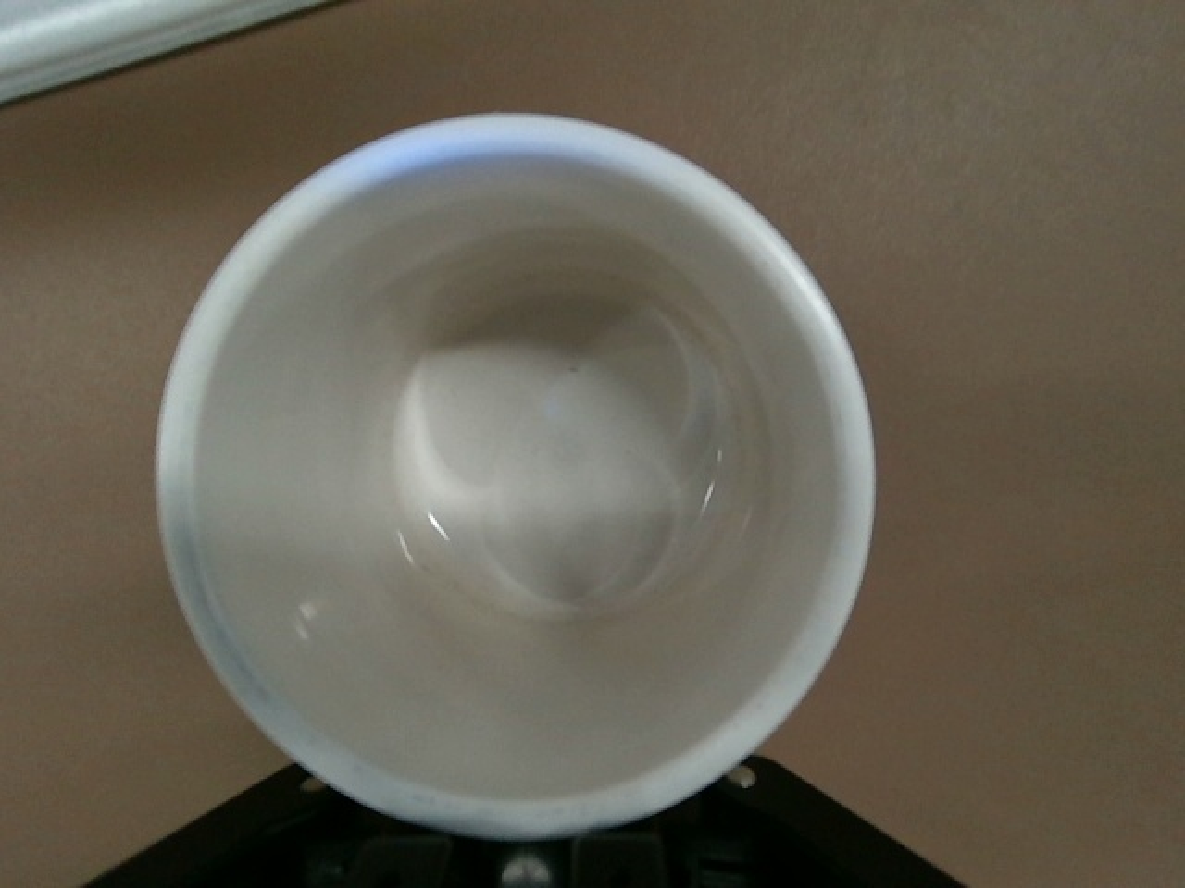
the white mug at 515,443 range from camera: 17.3 centimeters
breadth of the white mug at 515,443: 9.6 centimeters
